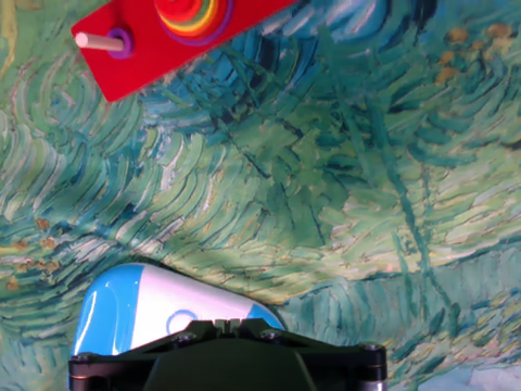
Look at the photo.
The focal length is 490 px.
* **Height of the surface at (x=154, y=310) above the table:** 2.4 cm.
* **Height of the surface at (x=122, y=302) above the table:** 2.2 cm.
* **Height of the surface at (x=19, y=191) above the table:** 0.0 cm.
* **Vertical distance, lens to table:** 38.9 cm.
